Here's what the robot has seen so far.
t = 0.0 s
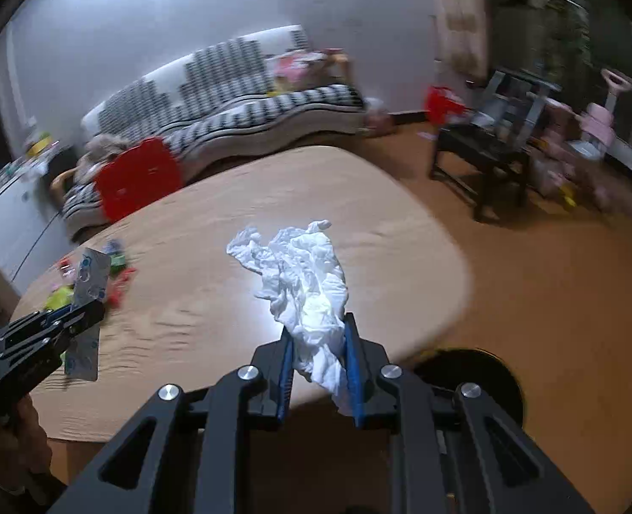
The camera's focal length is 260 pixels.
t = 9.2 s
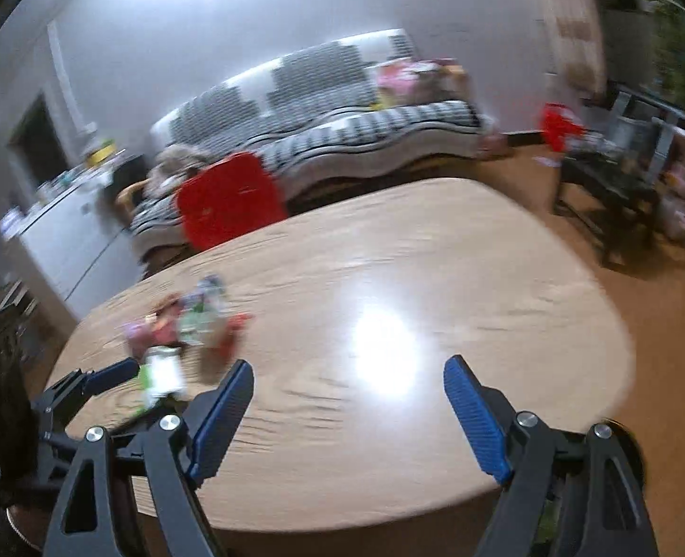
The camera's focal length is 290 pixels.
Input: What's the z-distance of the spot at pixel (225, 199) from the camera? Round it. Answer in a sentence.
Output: The camera is 87 cm from the spot at pixel (225, 199).
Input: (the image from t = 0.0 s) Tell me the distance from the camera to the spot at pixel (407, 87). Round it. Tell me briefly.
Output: Maybe 168 cm.
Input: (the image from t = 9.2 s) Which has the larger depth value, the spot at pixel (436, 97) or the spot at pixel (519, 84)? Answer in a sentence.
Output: The spot at pixel (519, 84) is further.
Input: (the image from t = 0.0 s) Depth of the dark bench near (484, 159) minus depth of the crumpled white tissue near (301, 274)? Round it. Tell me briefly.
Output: 68 cm farther.
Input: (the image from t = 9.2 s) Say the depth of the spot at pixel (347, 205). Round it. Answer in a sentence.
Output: I'd estimate 56 cm.
